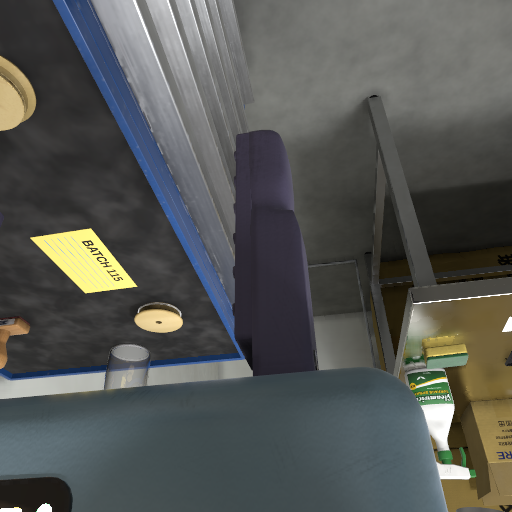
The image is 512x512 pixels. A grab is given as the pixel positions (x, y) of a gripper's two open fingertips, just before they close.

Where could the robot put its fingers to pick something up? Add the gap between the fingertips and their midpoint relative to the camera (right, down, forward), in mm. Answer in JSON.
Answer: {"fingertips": [[128, 311], [190, 316]], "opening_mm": 90, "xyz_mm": [-141, 85, 663]}

